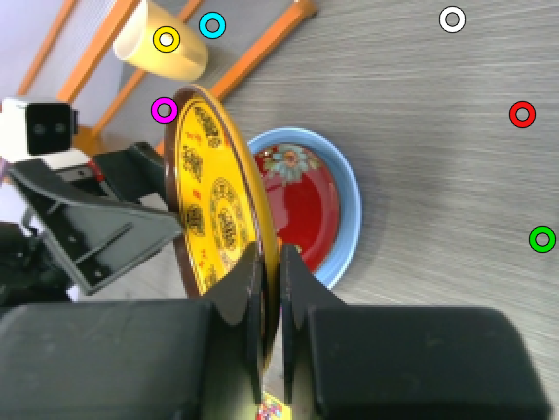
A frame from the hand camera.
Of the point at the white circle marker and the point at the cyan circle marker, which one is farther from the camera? Looking at the point at the cyan circle marker and the point at the white circle marker, the one further back is the point at the cyan circle marker.
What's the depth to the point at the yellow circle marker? The camera is separated from the point at the yellow circle marker by 384 mm.
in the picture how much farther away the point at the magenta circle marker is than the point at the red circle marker Seen from the camera, the point at the magenta circle marker lies further off than the point at the red circle marker by about 281 mm.
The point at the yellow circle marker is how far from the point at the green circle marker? The estimated distance from the point at the yellow circle marker to the point at the green circle marker is 411 mm.
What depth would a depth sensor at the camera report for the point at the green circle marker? The z-distance from the camera to the point at the green circle marker is 252 mm.
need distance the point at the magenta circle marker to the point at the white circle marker The vector from the point at the magenta circle marker to the point at the white circle marker has a length of 419 mm.
